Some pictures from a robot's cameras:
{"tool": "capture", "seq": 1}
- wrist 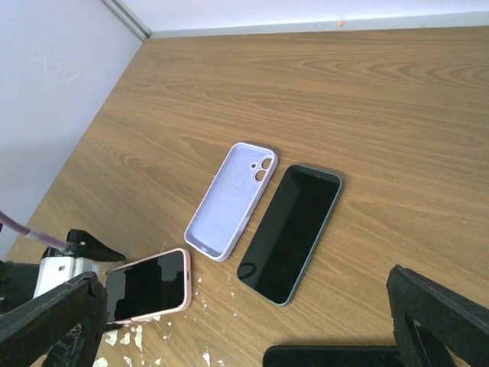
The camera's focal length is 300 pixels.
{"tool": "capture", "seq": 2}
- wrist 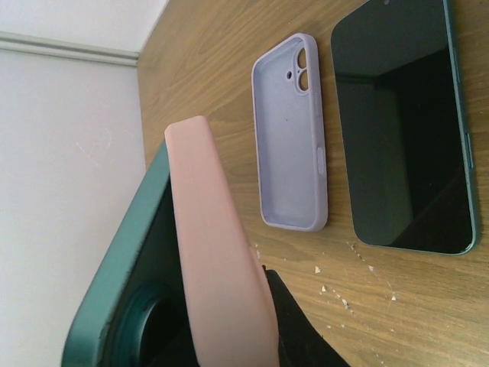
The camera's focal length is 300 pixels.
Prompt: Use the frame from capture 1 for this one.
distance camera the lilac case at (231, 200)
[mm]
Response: 382

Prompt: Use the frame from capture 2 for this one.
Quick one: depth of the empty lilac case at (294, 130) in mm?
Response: 244

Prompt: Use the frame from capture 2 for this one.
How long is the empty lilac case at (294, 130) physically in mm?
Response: 152

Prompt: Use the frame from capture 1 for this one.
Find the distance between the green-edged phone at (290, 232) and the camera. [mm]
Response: 318

